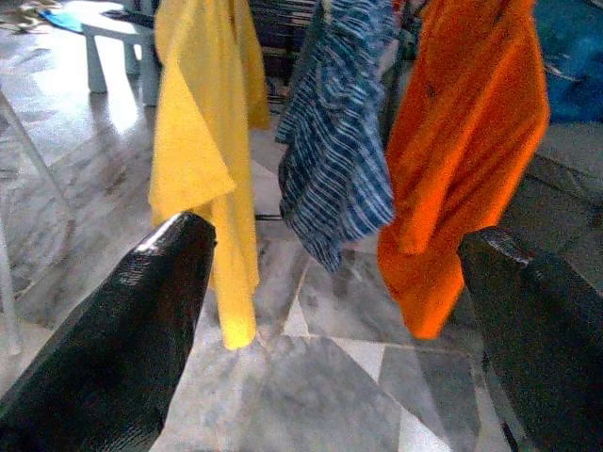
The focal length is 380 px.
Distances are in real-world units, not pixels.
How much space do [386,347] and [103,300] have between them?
36.31 inches

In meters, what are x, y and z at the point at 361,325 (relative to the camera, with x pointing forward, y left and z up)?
(0.939, -0.149, -0.259)

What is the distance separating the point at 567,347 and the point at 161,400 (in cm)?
7.2

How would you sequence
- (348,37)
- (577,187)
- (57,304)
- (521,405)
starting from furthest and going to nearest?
(57,304), (577,187), (348,37), (521,405)

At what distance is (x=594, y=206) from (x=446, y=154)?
0.252 m

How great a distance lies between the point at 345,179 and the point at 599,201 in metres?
0.419

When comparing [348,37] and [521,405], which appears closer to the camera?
[521,405]

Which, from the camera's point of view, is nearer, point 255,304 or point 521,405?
point 521,405

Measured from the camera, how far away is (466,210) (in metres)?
0.573

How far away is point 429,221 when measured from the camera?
61.8 cm

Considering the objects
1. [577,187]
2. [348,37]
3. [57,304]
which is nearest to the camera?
[348,37]

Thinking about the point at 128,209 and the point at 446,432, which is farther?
the point at 128,209

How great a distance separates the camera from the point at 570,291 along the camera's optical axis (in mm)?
69

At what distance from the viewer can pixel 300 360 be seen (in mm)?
845

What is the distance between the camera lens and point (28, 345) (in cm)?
78.5

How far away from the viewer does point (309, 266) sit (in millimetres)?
1051

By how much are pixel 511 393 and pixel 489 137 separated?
51.5 centimetres

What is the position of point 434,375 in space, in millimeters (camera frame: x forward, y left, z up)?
(870, -306, -355)

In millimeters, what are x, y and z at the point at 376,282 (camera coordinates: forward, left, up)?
(1044, -206, -171)

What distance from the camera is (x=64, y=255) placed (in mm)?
953

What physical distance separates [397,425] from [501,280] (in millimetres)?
824

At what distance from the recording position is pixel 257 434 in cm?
72.0

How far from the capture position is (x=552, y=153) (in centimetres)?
65.4
